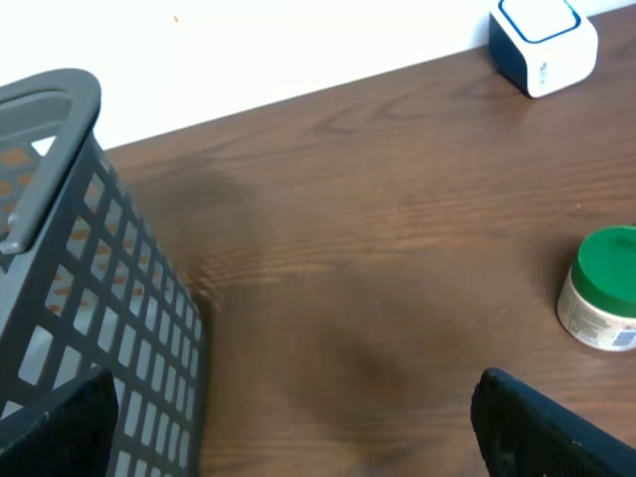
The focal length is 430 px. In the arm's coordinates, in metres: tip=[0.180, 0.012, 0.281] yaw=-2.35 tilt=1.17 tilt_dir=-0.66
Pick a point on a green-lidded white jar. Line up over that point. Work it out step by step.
Green-lidded white jar: at (627, 280)
Spot straight below the gripper: below the picture
Offset right in the picture ≈ 0.185 m
Offset up in the picture ≈ 0.135 m
Picture right, in the arm's axes = (cos(yaw), sin(yaw)) = (cos(-2.35), sin(-2.35)) = (-0.703, -0.711)
Picture up, in the arm's axes = (-sin(yaw), cos(yaw)) = (0.711, -0.703)
Move = offset right × picture right + offset up × picture up = 0.185 × (-0.703, -0.711) + 0.135 × (0.711, -0.703) = (-0.034, -0.226) m
Target = tip + move = (0.180, 0.012) + (-0.034, -0.226) = (0.146, -0.214) m
Length of the move = √((-0.034)² + (-0.226)²) = 0.229 m
Already lined up (within 0.02 m)? 0.229 ≥ 0.02, so no
